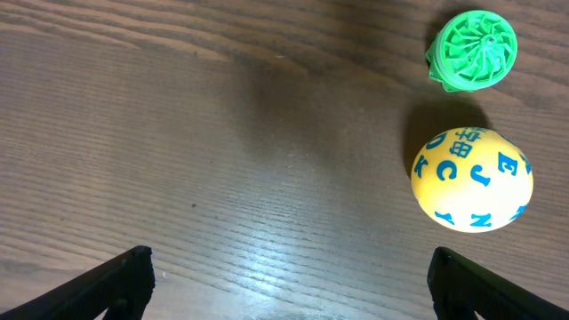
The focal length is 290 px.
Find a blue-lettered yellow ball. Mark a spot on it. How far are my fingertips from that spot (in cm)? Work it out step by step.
Where the fingertips would meet: pixel (283, 262), depth ≈ 9.5 cm
Blue-lettered yellow ball: pixel (471, 170), depth ≈ 15.7 cm
Ahead = object depth - fingertip depth = 15.7 - 9.5 = 6.2 cm
Right of the fingertips ≈ 10.2 cm
Down from the fingertips ≈ -2.9 cm
Total distance = sqrt(ahead^2 + right^2 + down^2) = sqrt(6.2^2 + 10.2^2 + (-2.9)^2) = 12.3 cm
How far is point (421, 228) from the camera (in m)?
0.22
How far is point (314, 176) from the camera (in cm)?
22.4
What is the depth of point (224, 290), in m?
0.23
